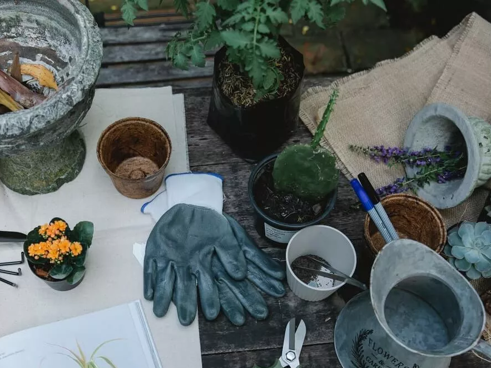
- In the actual world, the grey rubber glove at (189, 260) is how far from the black plastic plant pot at (257, 117)?
Options: 11.1 centimetres | 45.4 centimetres | 5.5 centimetres | 22.5 centimetres
- 22.5 centimetres
- What is the direct line distance between the gardening glove at (255, 258) and the metal watering can at (416, 327)?
Options: 13.6 centimetres | 24.8 centimetres
- 24.8 centimetres
- Depth comparison between the metal watering can at (416, 327) and the gardening glove at (255, 258): which is farther?
Options: the gardening glove | the metal watering can
- the gardening glove
- Report the depth value at the grey rubber glove at (189, 260).
Options: 1068.1 centimetres | 492.7 centimetres | 104.9 centimetres | 227.3 centimetres
- 104.9 centimetres
- How far does the camera sit from the black plastic plant pot at (257, 117)?
Options: 102.3 centimetres | 71.1 centimetres
- 102.3 centimetres
- Estimate how far from the lens pixel (69, 253) is.
Options: 39.0 centimetres | 24.9 centimetres | 60.9 centimetres | 95.2 centimetres
- 95.2 centimetres
- From where this photo was taken, how far away is pixel (317, 318)?
Options: 184.9 centimetres | 101.4 centimetres
- 101.4 centimetres
